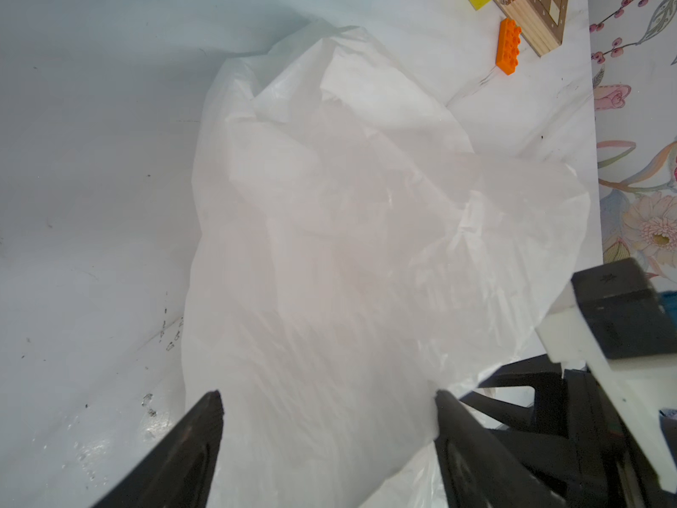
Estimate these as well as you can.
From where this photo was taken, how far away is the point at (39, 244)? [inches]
6.4 inches.
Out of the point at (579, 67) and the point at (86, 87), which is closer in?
The point at (86, 87).
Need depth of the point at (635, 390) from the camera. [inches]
5.3 inches.
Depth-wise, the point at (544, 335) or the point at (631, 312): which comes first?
The point at (631, 312).
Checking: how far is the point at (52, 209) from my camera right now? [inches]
6.5 inches.
